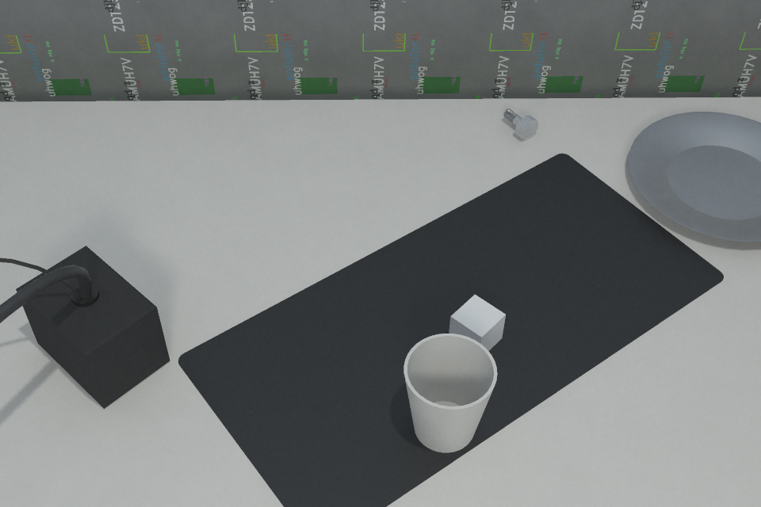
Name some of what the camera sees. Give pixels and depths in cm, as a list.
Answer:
- cup (448, 383): 91.1 cm

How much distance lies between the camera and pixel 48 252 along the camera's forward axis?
3.480 feet

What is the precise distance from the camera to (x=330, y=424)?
0.912 metres

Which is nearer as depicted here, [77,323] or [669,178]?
[77,323]

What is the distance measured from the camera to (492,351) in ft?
3.193

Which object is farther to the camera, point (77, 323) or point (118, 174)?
point (118, 174)

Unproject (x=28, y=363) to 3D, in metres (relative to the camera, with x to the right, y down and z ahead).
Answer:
(-0.349, 0.109, 0.958)

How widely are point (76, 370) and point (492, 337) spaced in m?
0.403

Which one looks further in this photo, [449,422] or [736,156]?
[736,156]

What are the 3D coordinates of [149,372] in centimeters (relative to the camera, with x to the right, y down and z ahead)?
(-22.6, 11.6, 94.4)

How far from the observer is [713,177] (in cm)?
114.8

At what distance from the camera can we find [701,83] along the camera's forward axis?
1.357 m

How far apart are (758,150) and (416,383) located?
569mm

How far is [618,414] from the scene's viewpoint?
0.925 meters

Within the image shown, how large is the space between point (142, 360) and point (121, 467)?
0.340 feet

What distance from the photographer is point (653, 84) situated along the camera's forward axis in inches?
53.39

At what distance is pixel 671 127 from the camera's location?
119.4 cm

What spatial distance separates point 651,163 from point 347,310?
42.0cm
